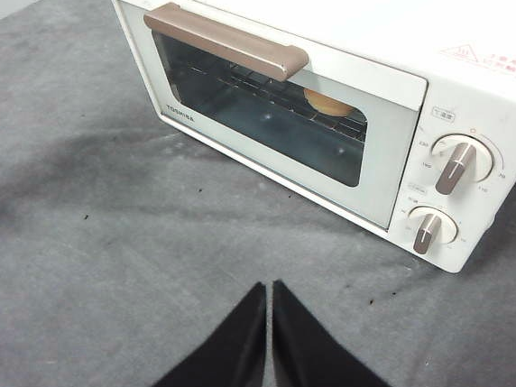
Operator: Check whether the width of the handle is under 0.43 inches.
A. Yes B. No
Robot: B
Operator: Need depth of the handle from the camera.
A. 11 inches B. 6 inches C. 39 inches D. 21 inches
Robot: A
